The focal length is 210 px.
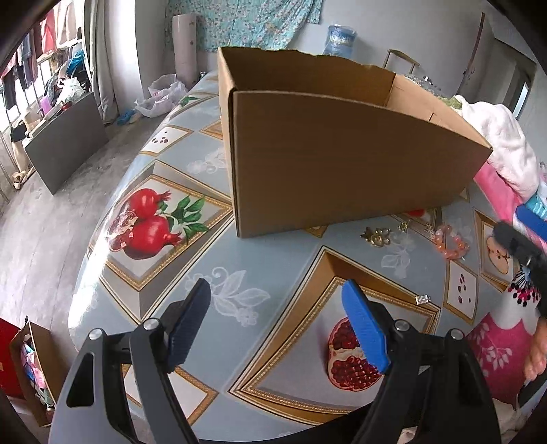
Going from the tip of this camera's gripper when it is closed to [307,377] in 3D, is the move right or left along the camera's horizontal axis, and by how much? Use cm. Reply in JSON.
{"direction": "right", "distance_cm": 2.3}

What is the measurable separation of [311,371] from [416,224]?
18.3 cm

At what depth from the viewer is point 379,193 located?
15.2 cm

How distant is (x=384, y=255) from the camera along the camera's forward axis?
0.167m

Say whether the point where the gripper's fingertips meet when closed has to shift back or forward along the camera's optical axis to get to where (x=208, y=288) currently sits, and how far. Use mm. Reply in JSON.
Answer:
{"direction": "back", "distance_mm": 20}

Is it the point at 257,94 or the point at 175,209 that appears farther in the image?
the point at 175,209

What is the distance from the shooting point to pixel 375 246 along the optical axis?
171mm

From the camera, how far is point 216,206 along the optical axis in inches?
7.11

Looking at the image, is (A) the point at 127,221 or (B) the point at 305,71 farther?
(B) the point at 305,71

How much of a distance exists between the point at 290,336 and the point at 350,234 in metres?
0.100

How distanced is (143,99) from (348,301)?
178.6 cm

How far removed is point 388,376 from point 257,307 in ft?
0.329

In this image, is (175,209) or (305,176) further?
(175,209)

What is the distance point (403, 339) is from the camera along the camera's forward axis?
0.199 ft

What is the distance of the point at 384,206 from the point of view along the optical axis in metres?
0.173

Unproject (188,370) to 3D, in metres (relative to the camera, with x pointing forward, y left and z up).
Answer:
(0.107, 0.055, -0.092)

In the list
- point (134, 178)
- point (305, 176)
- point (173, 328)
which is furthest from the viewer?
point (134, 178)

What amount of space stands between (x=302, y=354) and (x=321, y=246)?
8.5 centimetres

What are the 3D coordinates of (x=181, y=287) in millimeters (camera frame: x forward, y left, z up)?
(137, 66, -41)

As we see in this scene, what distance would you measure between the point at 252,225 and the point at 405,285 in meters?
0.139

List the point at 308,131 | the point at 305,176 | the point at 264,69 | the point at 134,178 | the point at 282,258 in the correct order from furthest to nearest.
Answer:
the point at 264,69 → the point at 134,178 → the point at 282,258 → the point at 305,176 → the point at 308,131

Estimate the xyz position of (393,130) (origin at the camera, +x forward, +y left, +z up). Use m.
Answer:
(0.098, -0.070, 0.058)

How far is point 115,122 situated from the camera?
45.49 inches

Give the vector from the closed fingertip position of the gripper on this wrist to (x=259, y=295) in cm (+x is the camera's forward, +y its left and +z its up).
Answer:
(1.0, 1.0, -1.0)

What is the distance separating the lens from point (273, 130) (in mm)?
90

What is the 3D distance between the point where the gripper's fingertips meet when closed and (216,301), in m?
0.042

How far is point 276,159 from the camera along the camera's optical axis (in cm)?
10.5
